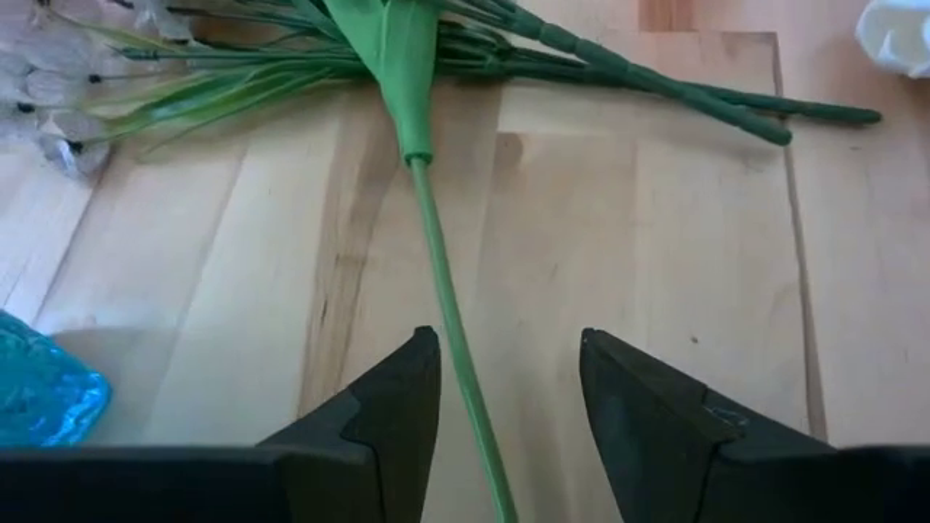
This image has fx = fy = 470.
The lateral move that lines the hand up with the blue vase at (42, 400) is 11.5 cm to the left.
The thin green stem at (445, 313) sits 2.5 cm from the gripper's fingertips.
